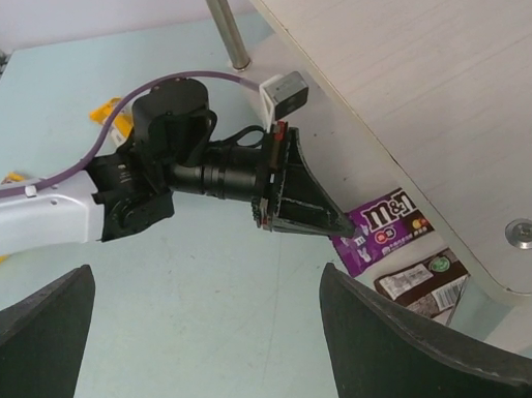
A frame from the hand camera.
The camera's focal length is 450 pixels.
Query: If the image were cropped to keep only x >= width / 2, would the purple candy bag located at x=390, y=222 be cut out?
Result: no
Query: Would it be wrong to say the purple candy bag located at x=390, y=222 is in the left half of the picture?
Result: yes
